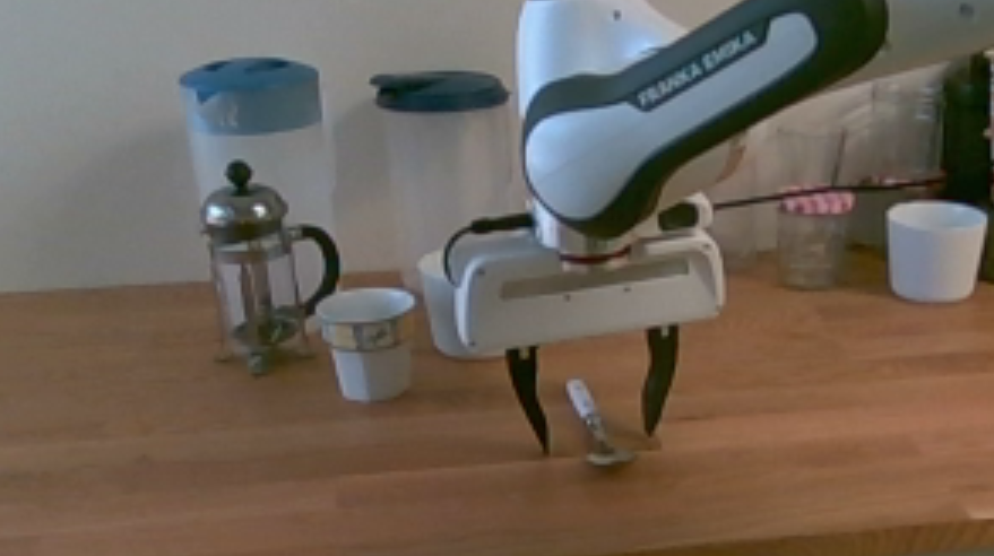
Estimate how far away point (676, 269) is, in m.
1.01
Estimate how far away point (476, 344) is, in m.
0.98
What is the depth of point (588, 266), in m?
0.97
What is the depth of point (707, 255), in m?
1.00
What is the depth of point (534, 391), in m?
1.02
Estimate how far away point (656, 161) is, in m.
0.78
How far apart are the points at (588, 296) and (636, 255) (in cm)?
4.6
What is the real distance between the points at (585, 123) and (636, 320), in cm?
24.8
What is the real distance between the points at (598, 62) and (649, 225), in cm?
12.5
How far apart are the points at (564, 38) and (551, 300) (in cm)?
19.3
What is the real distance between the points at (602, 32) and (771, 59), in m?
0.20
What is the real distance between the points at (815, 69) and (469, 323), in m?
0.36
